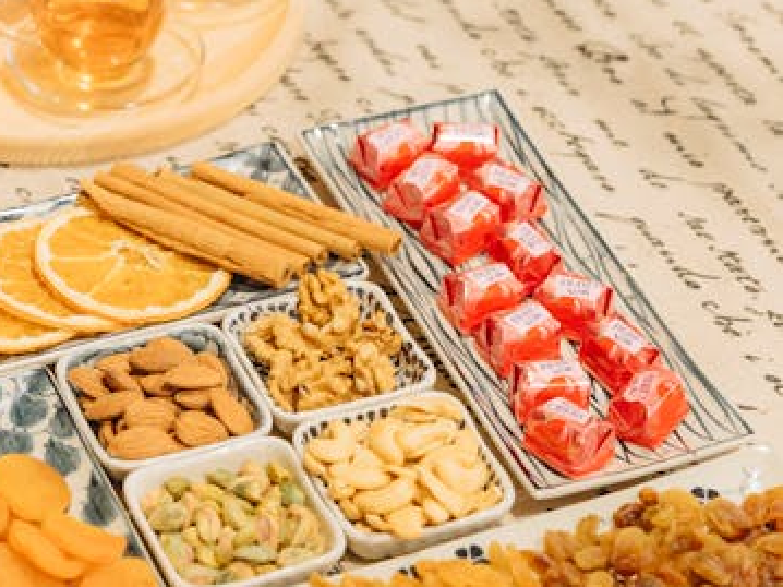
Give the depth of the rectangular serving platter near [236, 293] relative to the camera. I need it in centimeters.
around 140.8 centimeters
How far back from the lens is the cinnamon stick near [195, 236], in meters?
around 1.411 meters
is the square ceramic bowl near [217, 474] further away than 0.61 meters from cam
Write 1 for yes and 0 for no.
1
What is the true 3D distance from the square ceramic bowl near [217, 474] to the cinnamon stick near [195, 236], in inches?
around 5.3 inches
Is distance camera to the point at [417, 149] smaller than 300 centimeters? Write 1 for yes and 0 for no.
1
